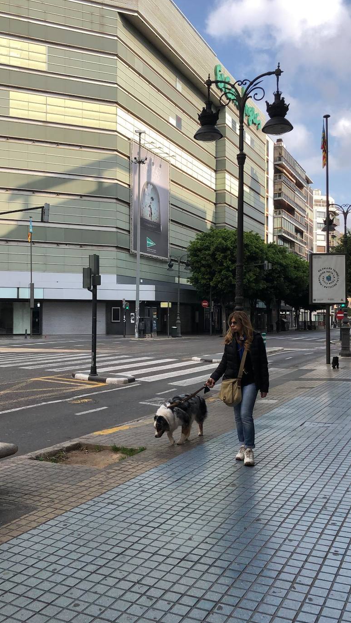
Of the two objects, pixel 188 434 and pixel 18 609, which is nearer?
pixel 18 609

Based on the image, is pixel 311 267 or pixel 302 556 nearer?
pixel 302 556

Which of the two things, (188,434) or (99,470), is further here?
(188,434)

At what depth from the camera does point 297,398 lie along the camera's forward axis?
36.3 ft

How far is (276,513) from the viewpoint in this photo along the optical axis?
444cm

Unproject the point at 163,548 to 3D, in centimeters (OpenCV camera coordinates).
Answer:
(-8, 171, 378)

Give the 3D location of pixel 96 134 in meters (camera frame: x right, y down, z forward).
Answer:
(-6.85, -15.42, 45.60)

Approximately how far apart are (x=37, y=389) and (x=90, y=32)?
4233 cm

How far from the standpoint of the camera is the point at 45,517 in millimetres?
4342

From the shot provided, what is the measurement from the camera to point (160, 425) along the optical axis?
653cm

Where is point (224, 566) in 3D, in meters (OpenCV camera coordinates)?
(0.32, 1.70, 3.48)

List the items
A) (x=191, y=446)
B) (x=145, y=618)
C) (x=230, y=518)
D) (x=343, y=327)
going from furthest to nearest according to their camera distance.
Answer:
1. (x=343, y=327)
2. (x=191, y=446)
3. (x=230, y=518)
4. (x=145, y=618)

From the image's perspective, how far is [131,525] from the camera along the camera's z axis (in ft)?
13.8

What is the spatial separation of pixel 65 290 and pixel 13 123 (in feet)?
47.0

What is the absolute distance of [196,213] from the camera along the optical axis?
201 feet

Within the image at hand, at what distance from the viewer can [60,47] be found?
44.6 m

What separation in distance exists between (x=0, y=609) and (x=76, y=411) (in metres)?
6.91

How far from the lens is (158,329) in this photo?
52.7 meters

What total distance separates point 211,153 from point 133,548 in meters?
65.2

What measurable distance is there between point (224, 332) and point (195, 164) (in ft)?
79.4

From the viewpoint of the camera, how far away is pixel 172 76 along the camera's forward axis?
5574 cm

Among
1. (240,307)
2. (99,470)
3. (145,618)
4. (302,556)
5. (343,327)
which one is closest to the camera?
(145,618)

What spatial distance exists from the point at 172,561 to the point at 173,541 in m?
0.33
